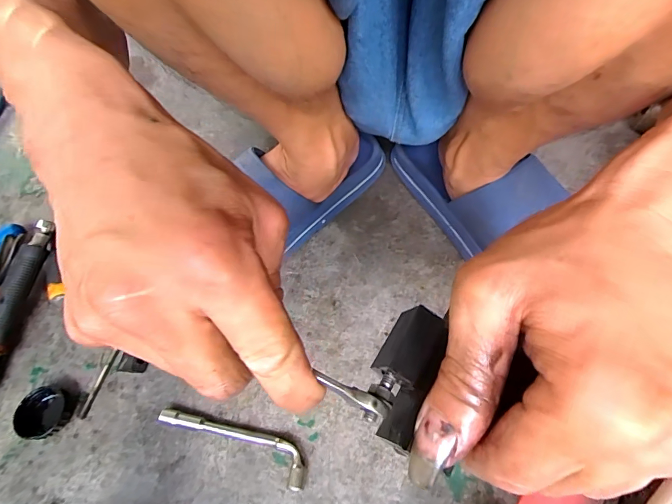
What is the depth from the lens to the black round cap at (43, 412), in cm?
36.2
